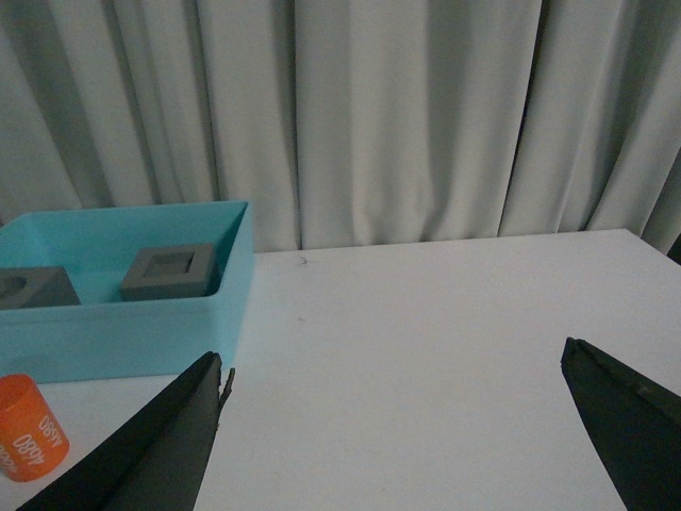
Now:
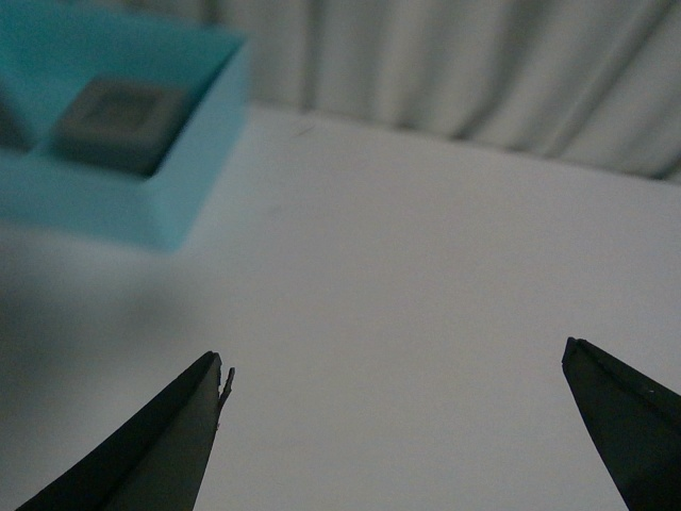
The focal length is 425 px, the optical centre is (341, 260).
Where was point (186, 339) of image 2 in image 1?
[286, 396]
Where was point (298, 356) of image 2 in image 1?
[388, 394]
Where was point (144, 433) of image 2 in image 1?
on the gripper
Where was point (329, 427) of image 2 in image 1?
[434, 446]
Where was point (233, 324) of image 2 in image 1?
[324, 379]
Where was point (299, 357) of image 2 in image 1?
[389, 395]
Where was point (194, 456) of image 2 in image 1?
on the gripper
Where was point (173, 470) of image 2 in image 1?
on the gripper
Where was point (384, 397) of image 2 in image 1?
[475, 415]
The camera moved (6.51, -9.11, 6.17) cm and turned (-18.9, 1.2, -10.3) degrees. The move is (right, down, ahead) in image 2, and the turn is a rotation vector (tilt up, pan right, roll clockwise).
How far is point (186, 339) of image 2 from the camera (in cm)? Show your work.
In image 1: (286, 396)
Lens distortion: small
With the camera's turn undone = (286, 396) rotated by (18.9, -1.2, 10.3) degrees = (269, 240)
Parallax in y = 240 - 339 = -99 px
Pixels from centre = 240 - 260 = -20 px
Depth = (focal length · move down - pixels from centre · move ahead) / parallax = (425 · (-9.11) - (-20) · 6.17) / (-99) = (-3871.75 - (-123.4)) / (-99) = -3748.35 / (-99) = 37.9 cm
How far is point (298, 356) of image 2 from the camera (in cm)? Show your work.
In image 1: (388, 394)
Lens distortion: small
With the camera's turn undone = (388, 394) rotated by (18.9, -1.2, 10.3) degrees = (366, 255)
Parallax in y = 255 - 356 = -101 px
Pixels from centre = 255 - 260 = -5 px
Depth = (focal length · move down - pixels from centre · move ahead) / parallax = (425 · (-9.11) - (-5) · 6.17) / (-101) = (-3871.75 - (-30.85)) / (-101) = -3840.9 / (-101) = 38.0 cm
